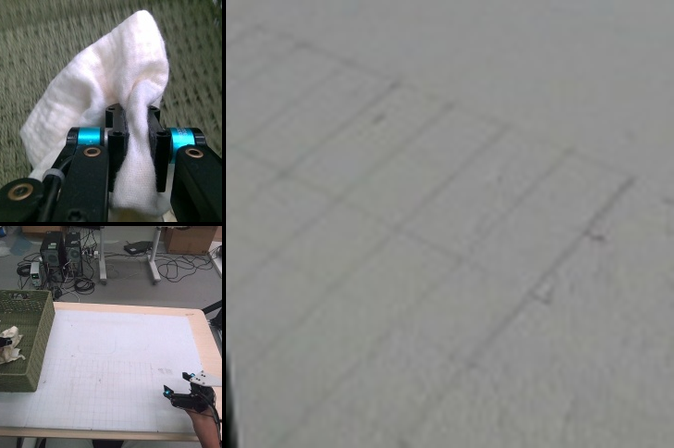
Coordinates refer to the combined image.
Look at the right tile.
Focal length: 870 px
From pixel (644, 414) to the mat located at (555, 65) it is 0.124 m.
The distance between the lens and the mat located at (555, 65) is 0.262 m.
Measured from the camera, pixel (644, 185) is 0.222 m away.
